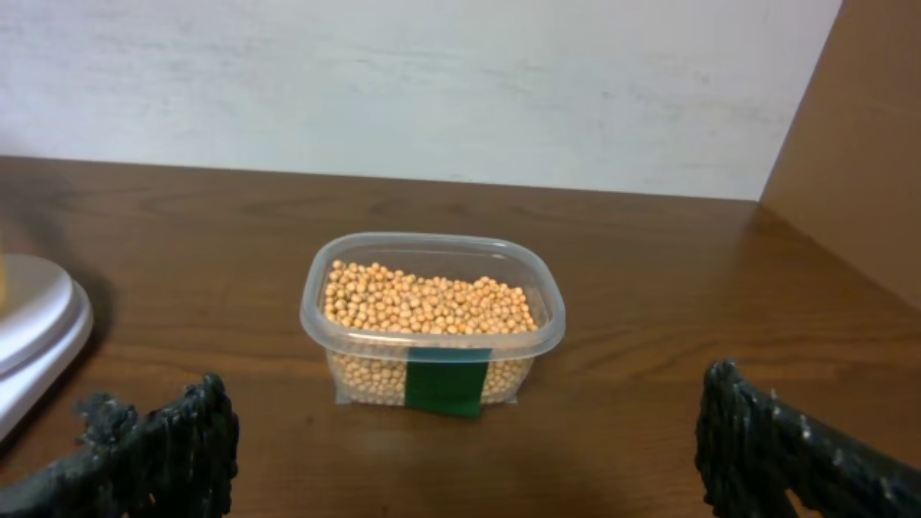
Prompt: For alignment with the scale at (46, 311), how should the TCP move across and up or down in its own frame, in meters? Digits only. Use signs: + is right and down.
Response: -0.257, 0.080

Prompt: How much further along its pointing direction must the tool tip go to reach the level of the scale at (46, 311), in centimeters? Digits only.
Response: 17.5

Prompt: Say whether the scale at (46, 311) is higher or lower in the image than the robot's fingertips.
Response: higher

